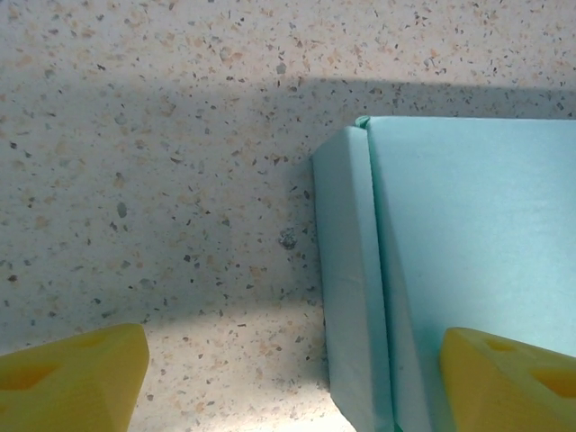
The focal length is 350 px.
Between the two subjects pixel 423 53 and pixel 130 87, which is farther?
pixel 423 53

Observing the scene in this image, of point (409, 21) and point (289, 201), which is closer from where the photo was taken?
point (289, 201)

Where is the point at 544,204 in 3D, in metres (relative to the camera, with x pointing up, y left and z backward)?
(0.004, -0.089, -0.120)

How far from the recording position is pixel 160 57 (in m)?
0.135

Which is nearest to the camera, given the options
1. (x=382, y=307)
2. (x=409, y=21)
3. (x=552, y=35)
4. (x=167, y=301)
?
(x=382, y=307)

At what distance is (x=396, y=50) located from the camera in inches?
6.39

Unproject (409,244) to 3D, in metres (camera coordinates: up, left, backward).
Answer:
(-0.009, -0.036, -0.105)

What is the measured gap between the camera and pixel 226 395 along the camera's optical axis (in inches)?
5.23

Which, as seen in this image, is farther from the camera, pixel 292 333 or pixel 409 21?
pixel 409 21

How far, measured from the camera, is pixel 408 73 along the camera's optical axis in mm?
163

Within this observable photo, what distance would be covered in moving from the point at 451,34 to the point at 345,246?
0.127 m

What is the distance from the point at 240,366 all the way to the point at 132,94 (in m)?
0.112

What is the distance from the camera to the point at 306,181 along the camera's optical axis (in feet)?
0.481

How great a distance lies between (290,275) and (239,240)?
2.5cm

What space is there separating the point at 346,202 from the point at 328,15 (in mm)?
93

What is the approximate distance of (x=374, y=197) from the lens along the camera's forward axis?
0.357ft

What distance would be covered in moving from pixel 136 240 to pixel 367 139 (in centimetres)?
8.9

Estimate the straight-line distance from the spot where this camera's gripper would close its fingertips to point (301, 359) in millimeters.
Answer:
54

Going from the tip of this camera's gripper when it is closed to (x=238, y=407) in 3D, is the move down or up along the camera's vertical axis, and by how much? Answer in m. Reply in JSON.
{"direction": "down", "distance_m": 0.039}

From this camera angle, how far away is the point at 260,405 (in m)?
0.136

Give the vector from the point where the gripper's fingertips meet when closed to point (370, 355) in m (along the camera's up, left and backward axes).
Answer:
(-0.008, -0.024, -0.013)

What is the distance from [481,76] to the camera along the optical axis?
0.174 m

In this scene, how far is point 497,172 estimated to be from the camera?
0.118m

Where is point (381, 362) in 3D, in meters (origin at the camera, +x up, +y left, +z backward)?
(-0.045, -0.028, -0.106)

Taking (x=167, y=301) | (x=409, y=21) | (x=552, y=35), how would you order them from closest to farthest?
(x=167, y=301) → (x=409, y=21) → (x=552, y=35)

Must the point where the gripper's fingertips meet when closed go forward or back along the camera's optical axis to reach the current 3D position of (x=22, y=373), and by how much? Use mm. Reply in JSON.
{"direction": "back", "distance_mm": 23}

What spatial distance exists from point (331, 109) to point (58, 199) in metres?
0.112
